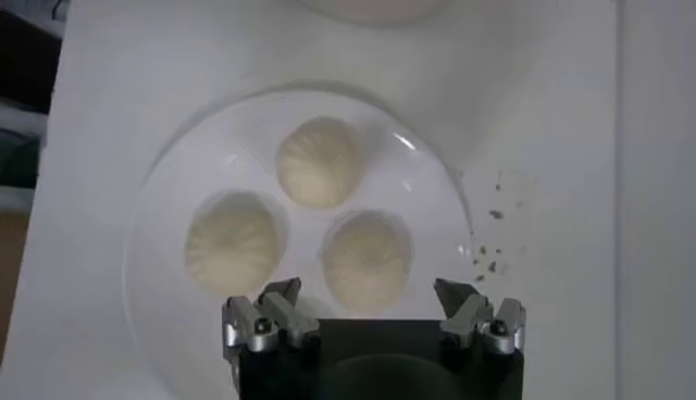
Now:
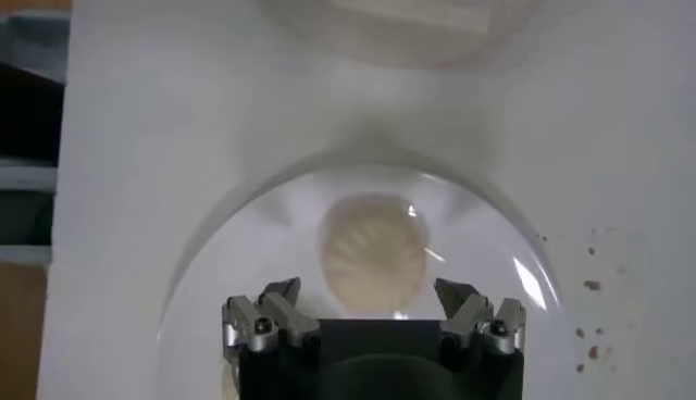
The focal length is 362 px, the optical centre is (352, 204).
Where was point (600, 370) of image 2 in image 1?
[497, 279]
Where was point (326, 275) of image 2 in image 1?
[281, 184]
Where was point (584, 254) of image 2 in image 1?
[492, 190]
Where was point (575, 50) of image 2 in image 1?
[497, 30]
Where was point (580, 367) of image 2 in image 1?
[480, 277]
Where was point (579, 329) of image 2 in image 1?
[482, 248]
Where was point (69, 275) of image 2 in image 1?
[61, 165]
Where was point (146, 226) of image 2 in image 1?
[132, 132]
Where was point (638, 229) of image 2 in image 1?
[535, 174]
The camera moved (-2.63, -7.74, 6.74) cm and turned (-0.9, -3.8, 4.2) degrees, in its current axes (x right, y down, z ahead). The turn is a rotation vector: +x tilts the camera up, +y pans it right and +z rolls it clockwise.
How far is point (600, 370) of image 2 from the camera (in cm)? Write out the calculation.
In image 1: (497, 279)
Lens distortion: small
Corrected for the turn = (497, 279) rotated by (0.9, 3.8, -4.2) degrees = (530, 263)
Disparity in y = 263 - 370 = -107 px
Pixels from centre = 263 - 204 = 59 px
Depth = (focal length × move down - pixels from centre × move ahead) / disparity = (362 × (-7.74) - 59 × 6.74) / (-107) = (-2801.88 - 397.66) / (-107) = -3199.54 / (-107) = 29.9 cm
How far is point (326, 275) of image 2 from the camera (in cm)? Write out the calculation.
In image 1: (281, 184)
Lens distortion: small
Corrected for the turn = (281, 184) rotated by (0.9, 3.8, -4.2) degrees = (304, 183)
Disparity in y = 183 - 275 = -92 px
Pixels from centre = 183 - 204 = -21 px
Depth = (focal length × move down - pixels from centre × move ahead) / disparity = (362 × (-7.74) - (-21) × 6.74) / (-92) = (-2801.88 - (-141.54)) / (-92) = -2660.34 / (-92) = 28.9 cm
